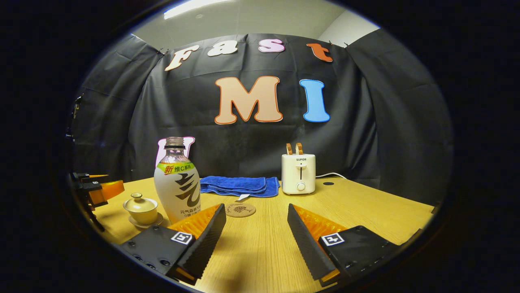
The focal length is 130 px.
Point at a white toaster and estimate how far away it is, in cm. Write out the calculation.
Pixel: (298, 173)
Opposite edges: (281, 174), (315, 174)
Span in pixels = 315 - 281 = 34 px
Physical span ≈ 12.6 cm
Depth = focal length × physical span / span in pixels = 130 × 12.6 / 34 = 48.2 cm
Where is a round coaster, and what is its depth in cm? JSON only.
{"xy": [240, 210], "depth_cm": 35.8}
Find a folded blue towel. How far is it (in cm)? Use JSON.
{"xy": [239, 185], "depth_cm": 56.7}
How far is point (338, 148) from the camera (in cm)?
68.4
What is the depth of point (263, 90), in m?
0.71
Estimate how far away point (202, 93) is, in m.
0.70
